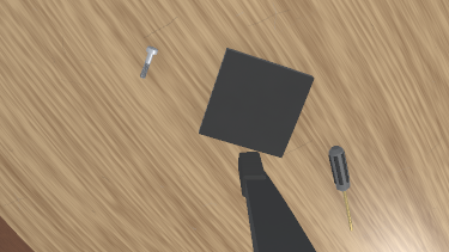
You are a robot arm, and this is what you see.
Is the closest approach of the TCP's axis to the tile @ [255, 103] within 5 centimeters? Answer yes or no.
no
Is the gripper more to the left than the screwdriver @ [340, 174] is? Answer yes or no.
yes
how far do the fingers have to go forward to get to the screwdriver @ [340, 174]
17.8 centimeters
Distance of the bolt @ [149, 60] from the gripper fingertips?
18.9 centimeters
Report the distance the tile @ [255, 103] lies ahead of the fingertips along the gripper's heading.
18.6 centimeters
